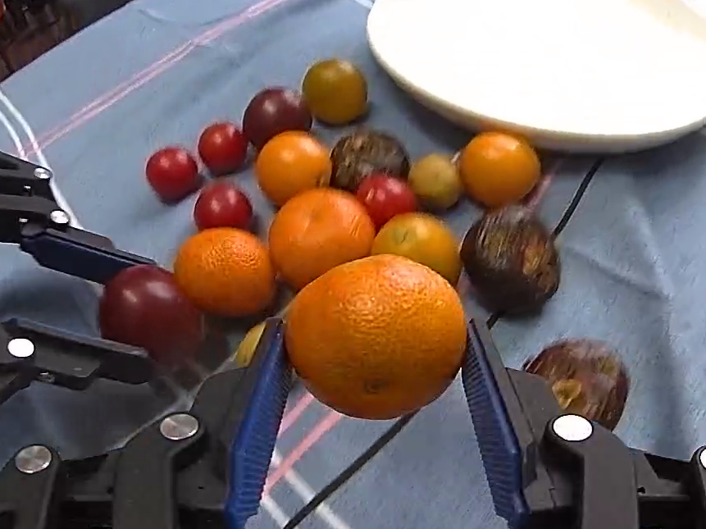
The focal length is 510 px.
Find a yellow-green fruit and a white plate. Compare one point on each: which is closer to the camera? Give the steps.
Yellow-green fruit: pixel (436, 184), depth ≈ 23.7 cm
White plate: pixel (568, 54), depth ≈ 32.6 cm
Compare the depths: 23.7 < 32.6
Answer: yellow-green fruit
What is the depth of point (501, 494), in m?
0.073
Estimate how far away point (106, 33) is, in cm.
45.4
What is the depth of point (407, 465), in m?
0.164
